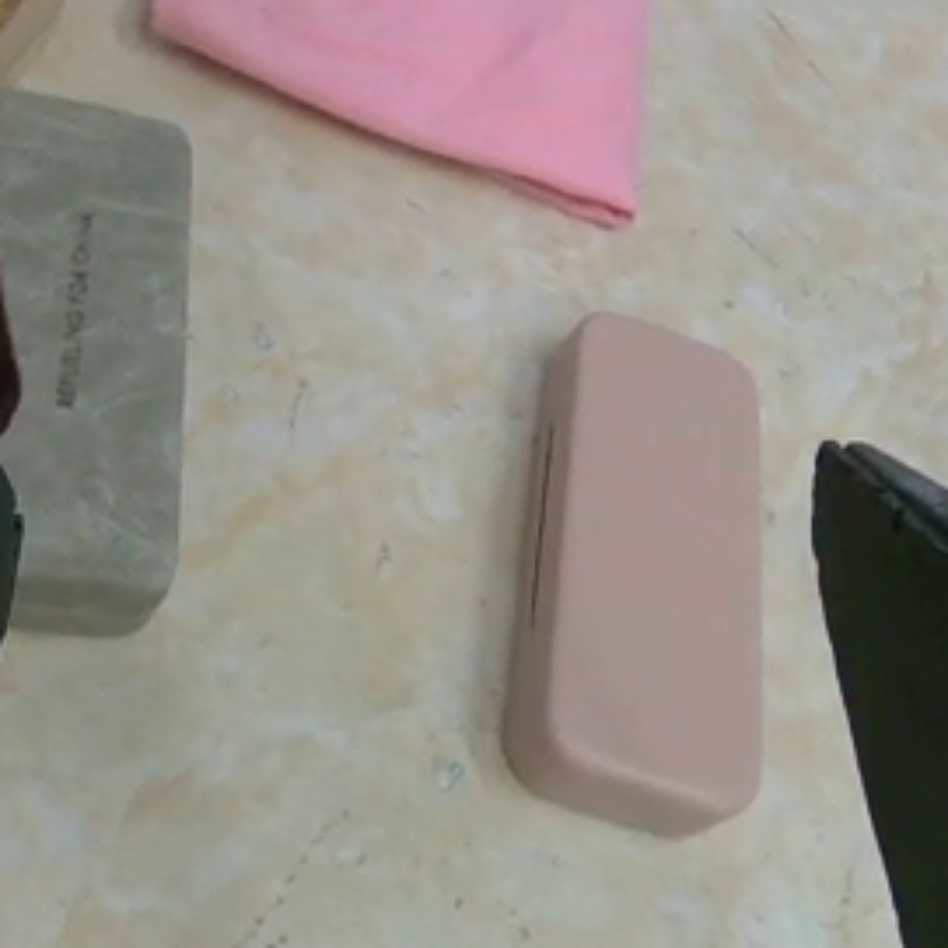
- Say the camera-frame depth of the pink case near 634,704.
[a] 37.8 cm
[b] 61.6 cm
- [a] 37.8 cm
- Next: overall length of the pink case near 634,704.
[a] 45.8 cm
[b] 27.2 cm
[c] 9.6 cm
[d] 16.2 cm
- [d] 16.2 cm
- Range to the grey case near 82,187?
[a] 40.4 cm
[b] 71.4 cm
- [a] 40.4 cm
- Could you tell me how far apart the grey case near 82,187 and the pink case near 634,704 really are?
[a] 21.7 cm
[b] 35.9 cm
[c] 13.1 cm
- [a] 21.7 cm
